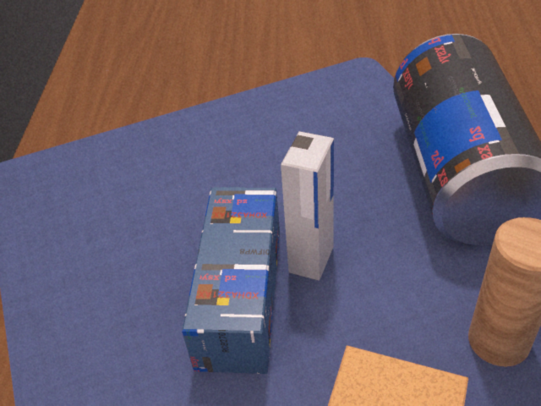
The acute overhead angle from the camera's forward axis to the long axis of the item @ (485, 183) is 1°.
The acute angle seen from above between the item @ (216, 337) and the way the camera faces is 8°.
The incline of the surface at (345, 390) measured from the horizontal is 0°.
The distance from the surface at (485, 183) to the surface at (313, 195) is 3 inches.
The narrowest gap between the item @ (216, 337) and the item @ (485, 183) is 3 inches.
